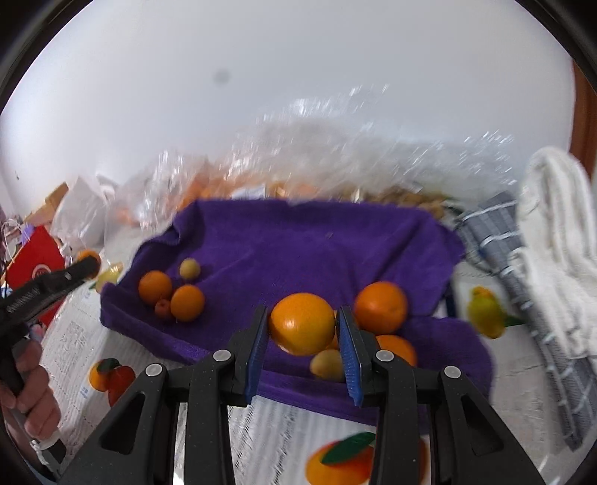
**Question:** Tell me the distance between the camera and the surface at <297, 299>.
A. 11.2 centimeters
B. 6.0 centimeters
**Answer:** A. 11.2 centimeters

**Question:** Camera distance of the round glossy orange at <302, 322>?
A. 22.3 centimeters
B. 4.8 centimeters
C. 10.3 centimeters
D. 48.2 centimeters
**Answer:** C. 10.3 centimeters

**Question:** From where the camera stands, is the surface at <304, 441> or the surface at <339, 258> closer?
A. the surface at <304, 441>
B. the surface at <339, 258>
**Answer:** A. the surface at <304, 441>

